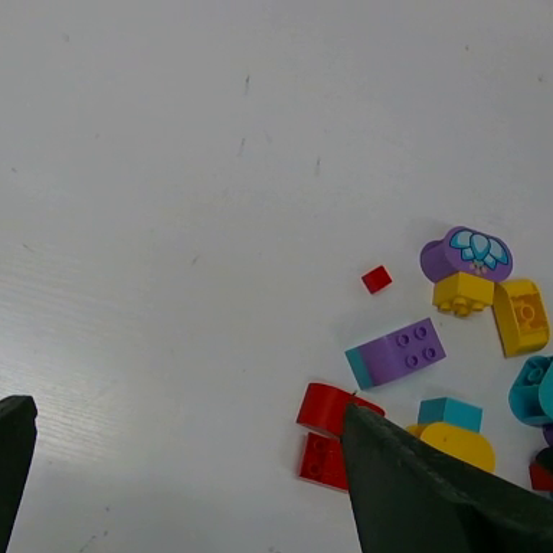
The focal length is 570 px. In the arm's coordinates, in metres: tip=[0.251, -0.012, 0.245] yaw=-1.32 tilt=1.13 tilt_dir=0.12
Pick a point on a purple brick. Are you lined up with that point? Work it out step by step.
Purple brick: pixel (411, 349)
Spot straight below the gripper: (106, 454)
Offset right in the picture: about 0.205 m
Offset up in the picture: about 0.074 m
Picture right, in the arm's axes = (cos(yaw), sin(yaw)) = (cos(-1.32), sin(-1.32)) = (0.248, -0.969)
Picture up, in the arm's axes = (-sin(yaw), cos(yaw)) = (0.969, 0.248)
Move = offset right * picture right + offset up * picture up = 0.205 * (0.248, -0.969) + 0.074 * (0.969, 0.248) = (0.123, -0.180) m
Goal = tip + move = (0.251, -0.012) + (0.123, -0.180) = (0.374, -0.192) m
Length of the move = sqrt(0.123^2 + (-0.180)^2) = 0.218 m
Lined up (within 0.02 m)? 0.218 >= 0.02, so no
